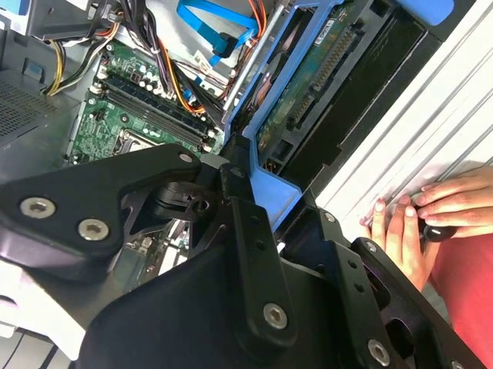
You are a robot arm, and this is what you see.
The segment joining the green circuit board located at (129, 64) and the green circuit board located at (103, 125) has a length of 3.6 inches.
